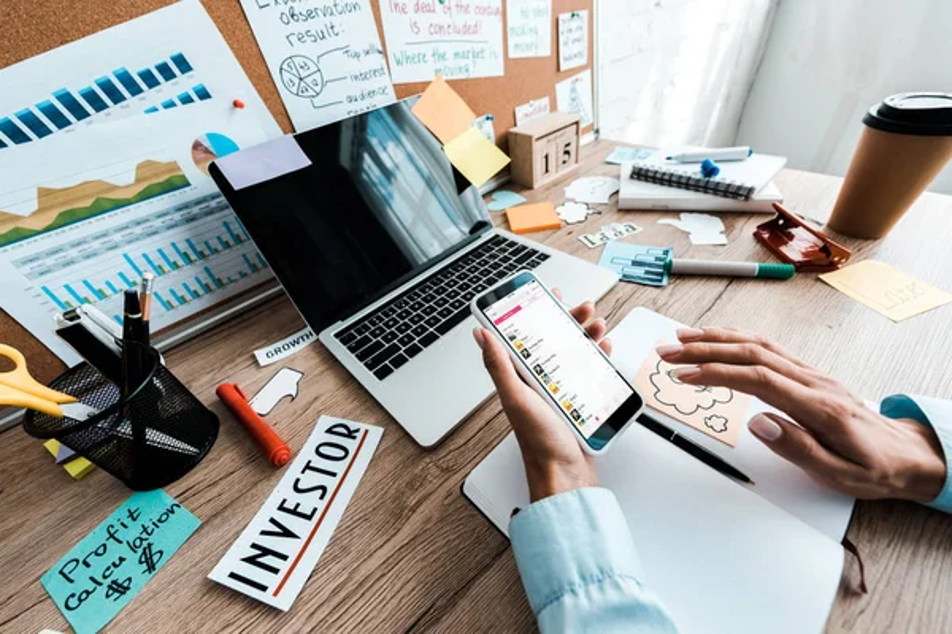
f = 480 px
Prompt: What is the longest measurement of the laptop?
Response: 296 millimeters

